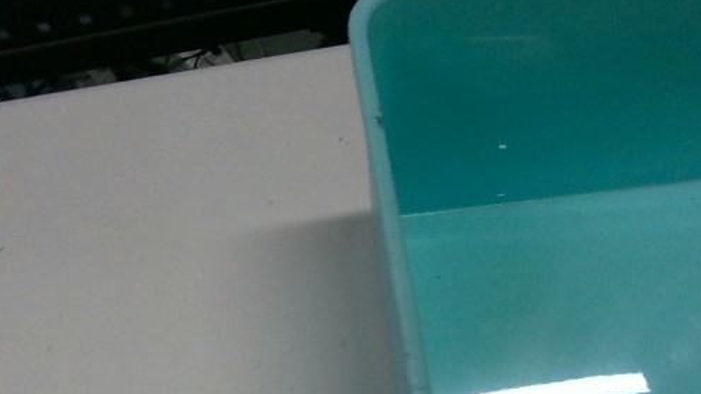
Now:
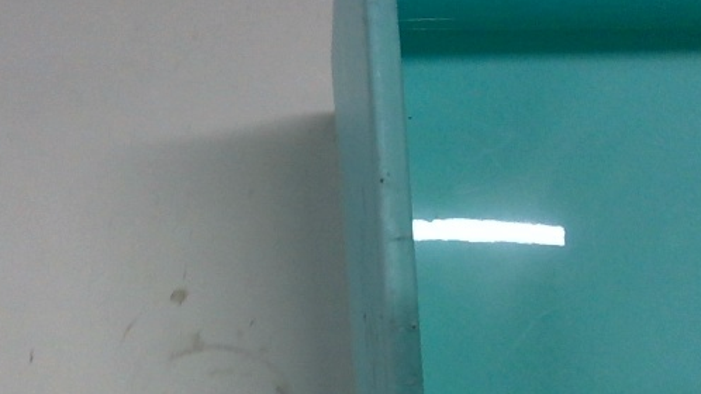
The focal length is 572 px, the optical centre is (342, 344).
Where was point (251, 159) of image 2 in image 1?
[339, 312]
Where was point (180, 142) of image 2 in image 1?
[271, 304]
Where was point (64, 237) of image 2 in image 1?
out of view
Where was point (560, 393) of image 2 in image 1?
out of view
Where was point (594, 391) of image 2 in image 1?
out of view
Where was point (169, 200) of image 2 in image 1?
[267, 361]
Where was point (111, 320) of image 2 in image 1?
out of view
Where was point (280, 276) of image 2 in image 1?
out of view
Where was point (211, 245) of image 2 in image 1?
out of view
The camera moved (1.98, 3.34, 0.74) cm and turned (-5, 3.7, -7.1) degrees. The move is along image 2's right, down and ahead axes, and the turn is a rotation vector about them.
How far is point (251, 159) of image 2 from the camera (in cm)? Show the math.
In image 1: (339, 312)
Lens distortion: small
With the camera's turn undone = (339, 312) rotated by (5, -3.7, 7.1) degrees = (309, 259)
Disparity in y = 259 - 159 = 100 px
Pixels from centre = 259 - 344 = -85 px
Depth = (focal length * move down - pixels from centre * move ahead) / disparity = (572 * 3.34 - (-85) * 0.74) / 100 = (1910.48 - (-62.9)) / 100 = 1973.38 / 100 = 19.7 cm
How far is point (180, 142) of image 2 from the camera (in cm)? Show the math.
In image 1: (271, 304)
Lens distortion: small
With the camera's turn undone = (271, 304) rotated by (5, -3.7, 7.1) degrees = (241, 242)
Disparity in y = 242 - 142 = 100 px
Pixels from centre = 242 - 344 = -102 px
Depth = (focal length * move down - pixels from centre * move ahead) / disparity = (572 * 3.34 - (-102) * 0.74) / 100 = (1910.48 - (-75.48)) / 100 = 1985.96 / 100 = 19.9 cm
